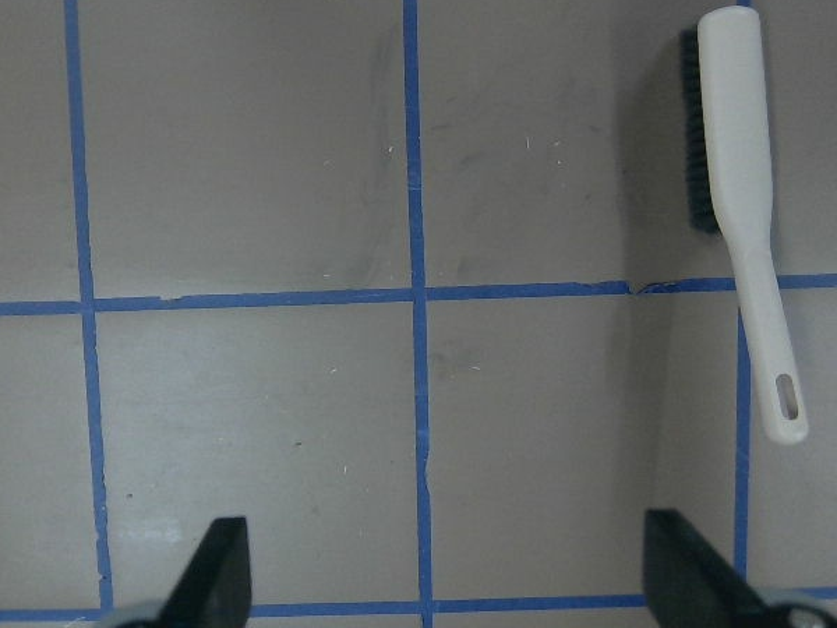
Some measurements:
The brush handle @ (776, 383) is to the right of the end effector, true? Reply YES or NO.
YES
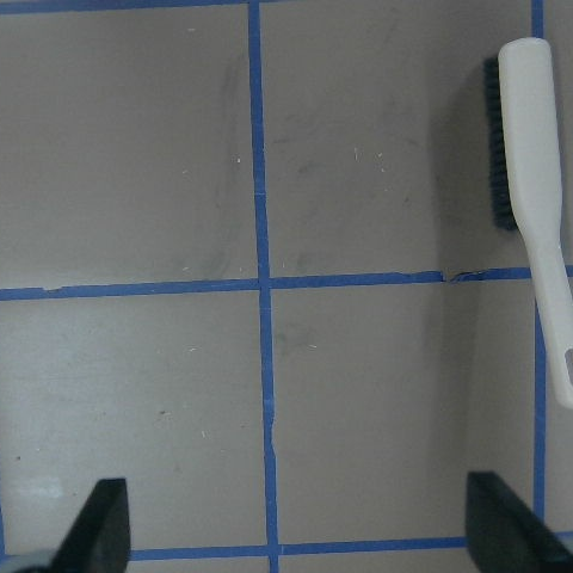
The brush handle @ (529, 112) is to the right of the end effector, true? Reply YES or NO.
YES
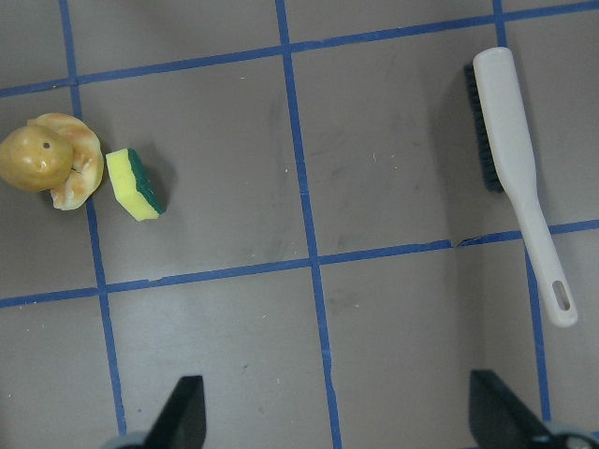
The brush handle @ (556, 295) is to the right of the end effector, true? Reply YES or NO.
YES
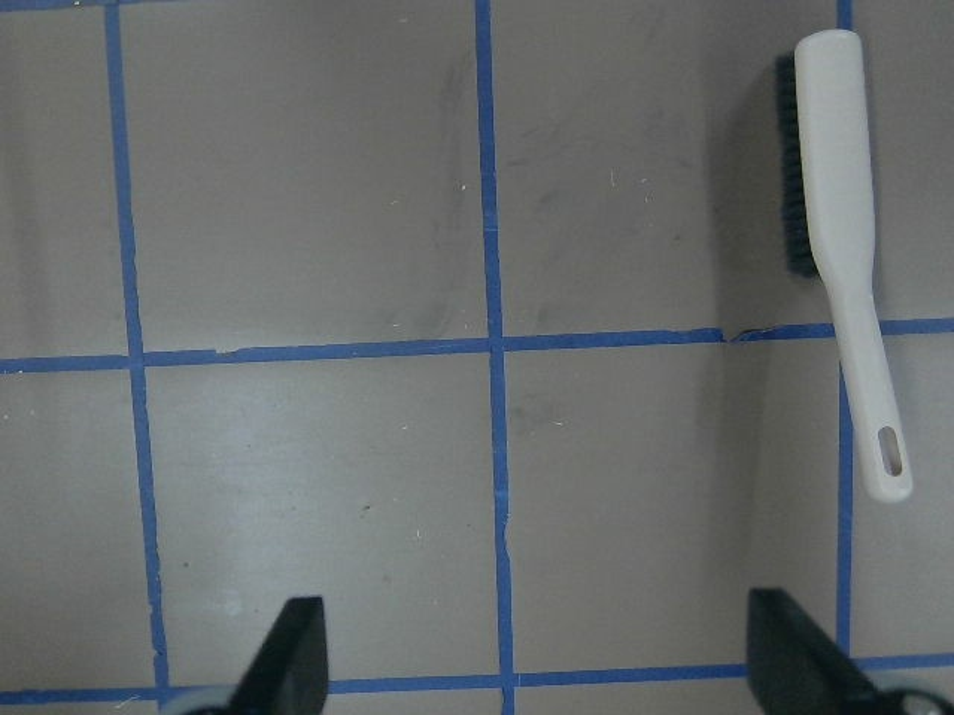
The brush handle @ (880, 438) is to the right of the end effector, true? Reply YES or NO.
YES
